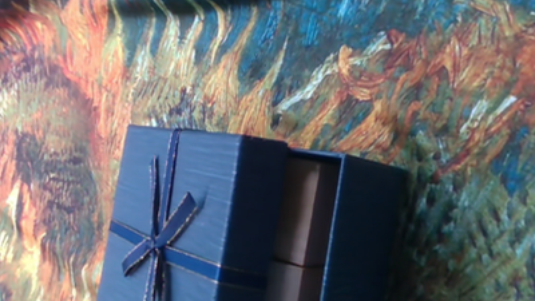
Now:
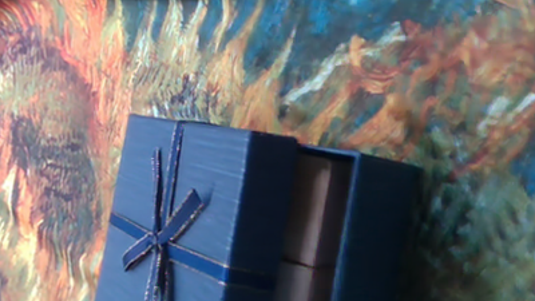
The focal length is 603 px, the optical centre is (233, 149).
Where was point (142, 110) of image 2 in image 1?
[141, 123]
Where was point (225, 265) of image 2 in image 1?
[218, 265]
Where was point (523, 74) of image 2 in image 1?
[502, 77]
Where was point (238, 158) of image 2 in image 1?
[230, 161]
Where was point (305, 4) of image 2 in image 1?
[296, 17]
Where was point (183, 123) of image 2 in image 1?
[179, 131]
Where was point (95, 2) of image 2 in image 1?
[96, 20]
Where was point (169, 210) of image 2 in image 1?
[165, 215]
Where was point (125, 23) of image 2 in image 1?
[124, 40]
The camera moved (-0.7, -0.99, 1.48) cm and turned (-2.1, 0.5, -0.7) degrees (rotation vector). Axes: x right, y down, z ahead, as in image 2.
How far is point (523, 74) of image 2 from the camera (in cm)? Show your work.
Match in image 1: (502, 77)
Lens distortion: small
Corrected for the turn = (502, 77) rotated by (2.1, -0.5, 0.7) degrees = (498, 58)
Shift in x = 498 − 523 = -25 px
Pixels from centre = 498 − 233 = 265 px
Depth = (focal length × move right − pixels from centre × move ahead) ÷ shift = (603 × (-0.7) − 265 × 1.48) ÷ (-25) = (-422.1 − 392.2) ÷ (-25) = -814.3 ÷ (-25) = 32.6 cm
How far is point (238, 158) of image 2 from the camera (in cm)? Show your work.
Match in image 1: (230, 161)
Lens distortion: small
Corrected for the turn = (230, 161) rotated by (2.1, -0.5, 0.7) degrees = (225, 139)
Shift in y = 139 − 158 = -19 px
Pixels from centre = 139 − 149 = -10 px
Depth = (focal length × move down − pixels from centre × move ahead) ÷ shift = (603 × (-0.99) − (-10) × 1.48) ÷ (-19) = (-596.97 − (-14.8)) ÷ (-19) = -582.17 ÷ (-19) = 30.6 cm
